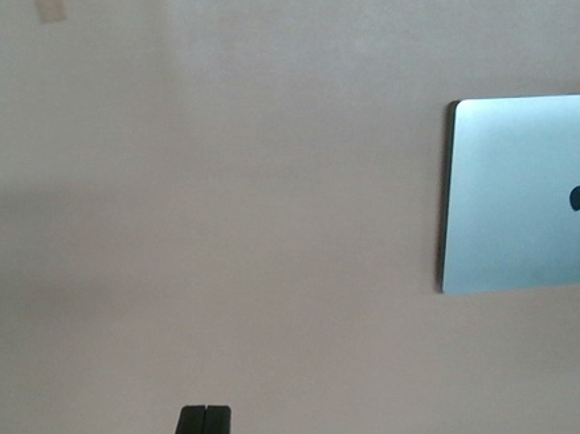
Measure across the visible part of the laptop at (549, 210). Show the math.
True span ≈ 21.1 cm
Edge pixels: (549, 97), (549, 285)
Span in pixels = 285 − 97 = 188 px
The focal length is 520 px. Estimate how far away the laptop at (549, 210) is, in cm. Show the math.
Distance = focal length × true span / span in pixels = 520 × 21.1 / 188 = 58.4 cm
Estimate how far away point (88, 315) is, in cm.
53.5
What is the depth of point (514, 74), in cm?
51.6
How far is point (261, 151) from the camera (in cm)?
50.9
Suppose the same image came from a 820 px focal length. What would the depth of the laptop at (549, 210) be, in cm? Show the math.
Distance = focal length × true span / span in pixels = 820 × 21.1 / 188 = 92.0 cm
